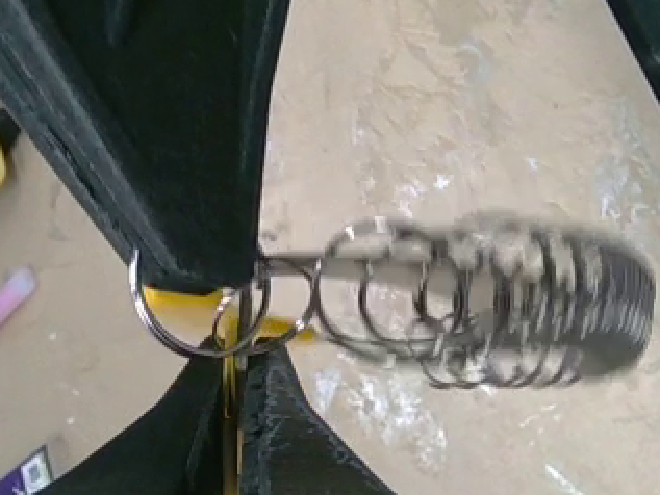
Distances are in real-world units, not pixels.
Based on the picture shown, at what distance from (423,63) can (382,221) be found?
10.1 centimetres

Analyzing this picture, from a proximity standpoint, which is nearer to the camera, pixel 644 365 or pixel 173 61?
pixel 173 61

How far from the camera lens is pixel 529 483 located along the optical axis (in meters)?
0.429

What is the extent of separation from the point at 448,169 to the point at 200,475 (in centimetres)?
40.5

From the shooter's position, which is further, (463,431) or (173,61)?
(463,431)

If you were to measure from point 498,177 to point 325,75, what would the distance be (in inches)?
5.72

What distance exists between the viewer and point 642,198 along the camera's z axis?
419 millimetres

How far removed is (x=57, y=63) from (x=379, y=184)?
0.409 m

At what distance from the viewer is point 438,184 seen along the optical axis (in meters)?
0.482

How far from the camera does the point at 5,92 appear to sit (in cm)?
11.4

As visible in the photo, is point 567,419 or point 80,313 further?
point 80,313

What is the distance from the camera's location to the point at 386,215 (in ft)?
1.633

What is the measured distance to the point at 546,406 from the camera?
1.409 ft

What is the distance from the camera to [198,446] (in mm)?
95

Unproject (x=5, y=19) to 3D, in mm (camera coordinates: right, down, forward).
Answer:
(-42, -29, 101)

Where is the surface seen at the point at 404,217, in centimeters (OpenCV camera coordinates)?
(4.5, -1.8, 49.0)

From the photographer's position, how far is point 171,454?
0.303 feet
